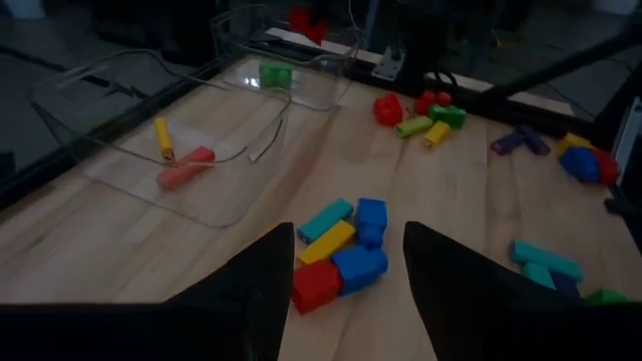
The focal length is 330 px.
State the lateral offset of the green block at (605, 296) with respect to the gripper tips.
Options: left by 11 in | right by 11 in
Answer:
right by 11 in
How far away does the green block at (605, 296) sit from the point where this was shot?
Options: 27 in | 13 in
Answer:
13 in
Would you need to slide right to line up with the red block at (317, 277)?
Options: No | Yes
Answer:
No
Determine whether the long yellow block at (335, 239) is within 20 in of the end-effector fingertips.
Options: Yes | No
Answer:
Yes
Up or down from the gripper's aim in the wrist cam: how far to the green block at (605, 296)?
Options: up by 7 in | down by 7 in
Answer:
down by 7 in
The red block at (317, 277): still ahead of the fingertips after they advance 3 in in the direction they face?
Options: Yes | No
Answer:
Yes
How far vertically does the red block at (317, 277) sit from the gripper's forward line, in the gripper's own frame?
Options: up by 5 in | down by 5 in
Answer:
down by 5 in
